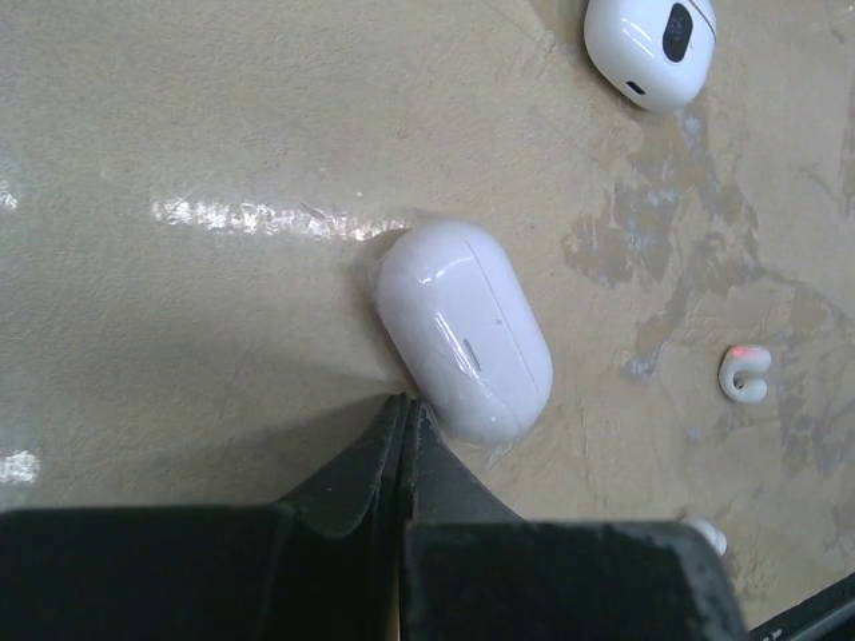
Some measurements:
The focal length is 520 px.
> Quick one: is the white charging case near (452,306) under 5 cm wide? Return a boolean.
True
